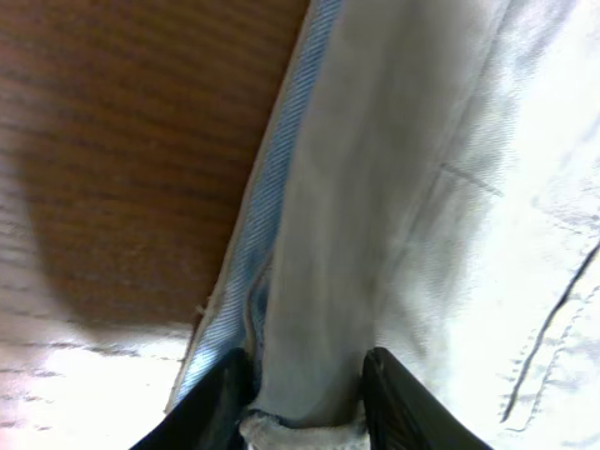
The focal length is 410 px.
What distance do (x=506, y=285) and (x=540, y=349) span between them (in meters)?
0.032

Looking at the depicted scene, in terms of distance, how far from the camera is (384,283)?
0.099 m

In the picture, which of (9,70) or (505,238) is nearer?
(9,70)

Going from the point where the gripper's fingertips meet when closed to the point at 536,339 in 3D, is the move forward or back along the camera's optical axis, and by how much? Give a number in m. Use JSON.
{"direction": "forward", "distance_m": 0.030}

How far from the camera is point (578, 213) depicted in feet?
0.372

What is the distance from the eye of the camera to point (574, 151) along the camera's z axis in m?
0.105

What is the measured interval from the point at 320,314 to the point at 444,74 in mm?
60

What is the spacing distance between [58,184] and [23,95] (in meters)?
0.018

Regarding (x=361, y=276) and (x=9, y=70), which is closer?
(x=9, y=70)

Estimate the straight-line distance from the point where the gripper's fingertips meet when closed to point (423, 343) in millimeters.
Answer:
34

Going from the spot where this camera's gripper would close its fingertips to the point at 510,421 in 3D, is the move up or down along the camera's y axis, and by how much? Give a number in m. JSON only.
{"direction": "down", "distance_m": 0.031}

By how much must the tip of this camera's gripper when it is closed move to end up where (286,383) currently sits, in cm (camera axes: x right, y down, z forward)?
(-0.4, 0.1, -0.6)

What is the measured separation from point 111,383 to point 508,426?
0.400ft

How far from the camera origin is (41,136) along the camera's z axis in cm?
8.0

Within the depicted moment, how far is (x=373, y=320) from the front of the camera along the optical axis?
0.100 metres

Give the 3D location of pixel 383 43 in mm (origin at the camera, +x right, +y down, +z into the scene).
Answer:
(18, -40, 87)

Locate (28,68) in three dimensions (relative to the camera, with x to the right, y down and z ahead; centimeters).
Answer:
(-5.1, -2.9, 7.6)

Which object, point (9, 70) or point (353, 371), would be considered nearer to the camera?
point (9, 70)

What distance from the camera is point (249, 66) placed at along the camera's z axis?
0.293 feet

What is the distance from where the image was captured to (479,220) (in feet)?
0.330

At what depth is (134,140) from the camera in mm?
86

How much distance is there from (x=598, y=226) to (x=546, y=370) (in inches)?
1.95

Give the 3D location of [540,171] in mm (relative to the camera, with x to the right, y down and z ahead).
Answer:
(62, -14, 103)

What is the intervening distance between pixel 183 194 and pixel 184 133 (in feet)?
0.045

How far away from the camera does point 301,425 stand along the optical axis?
0.092 meters
